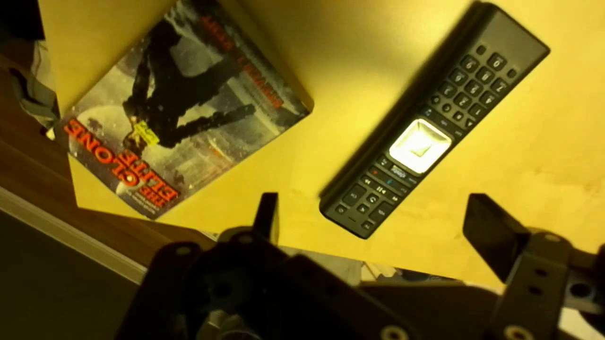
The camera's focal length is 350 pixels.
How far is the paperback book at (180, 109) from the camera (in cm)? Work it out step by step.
True span ≈ 10.2 cm
Opposite edges: (129, 51), (232, 167)
Span in the image = √((232 - 129)² + (167 - 51)²) = 155 px
Distance = focal length · true span / span in the image = 350 · 10.2 / 155 = 23.0 cm
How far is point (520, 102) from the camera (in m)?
0.24
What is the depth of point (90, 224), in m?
1.44
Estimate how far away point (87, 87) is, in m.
0.28
